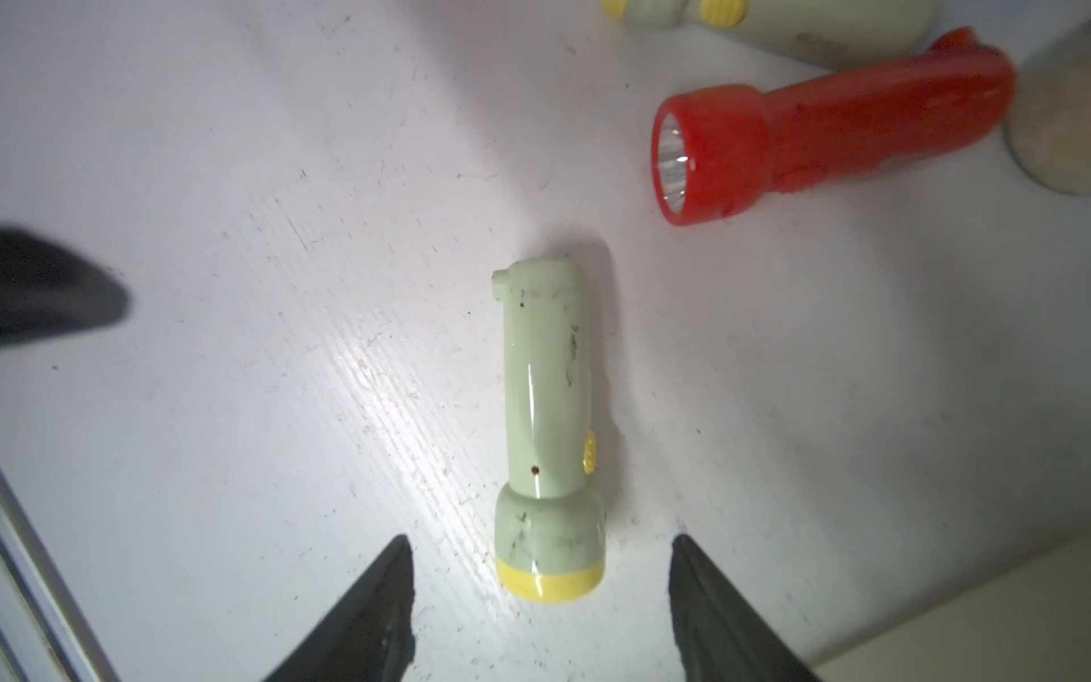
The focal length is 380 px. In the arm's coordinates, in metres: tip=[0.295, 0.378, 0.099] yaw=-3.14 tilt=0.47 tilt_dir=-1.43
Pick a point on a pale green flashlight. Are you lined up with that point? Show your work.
Pale green flashlight: pixel (550, 425)
Where the gripper would land: (554, 477)
Gap right in the picture ≈ -0.002 m
Gap up in the picture ≈ 0.019 m
Picture right, in the arm's axes = (cos(yaw), sin(yaw)) = (cos(-3.14), sin(-3.14)) = (-1.000, -0.002)
Picture up, in the arm's axes = (-sin(yaw), cos(yaw)) = (0.002, -1.000)
Move = gap right × picture right + gap up × picture up = -0.002 × (-1.000, -0.002) + 0.019 × (0.002, -1.000) = (0.002, -0.019) m
Target = tip + move = (0.295, 0.378) + (0.002, -0.019) = (0.297, 0.359) m
Distance to move = √(0.002² + (-0.019)²) = 0.019 m
Lined up (within 0.02 m)? 0.019 < 0.02, so yes
